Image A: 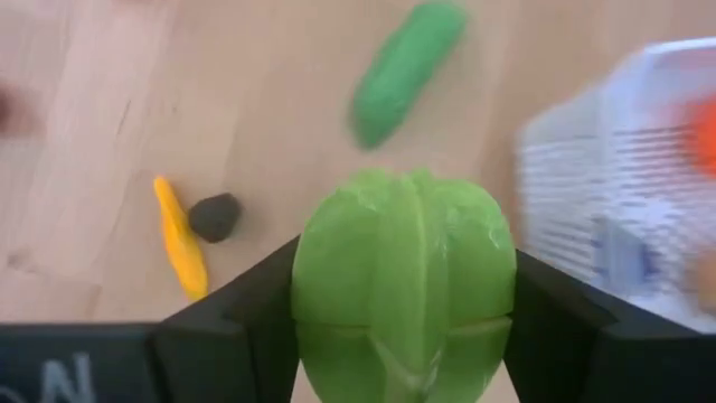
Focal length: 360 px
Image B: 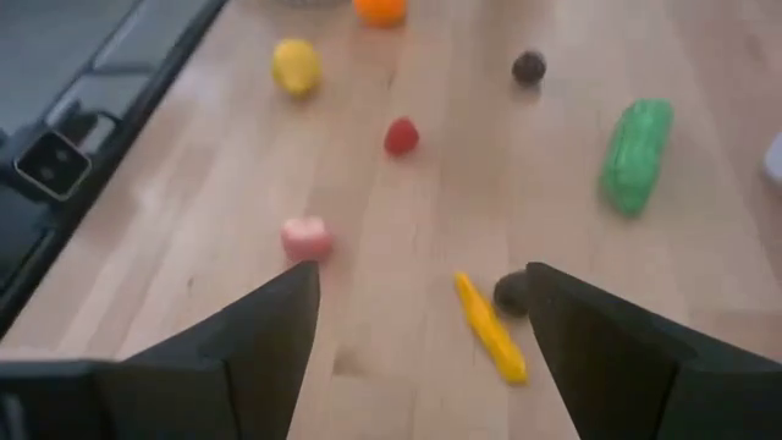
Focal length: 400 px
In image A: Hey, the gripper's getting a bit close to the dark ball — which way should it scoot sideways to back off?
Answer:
right
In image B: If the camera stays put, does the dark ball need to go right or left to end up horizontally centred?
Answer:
left
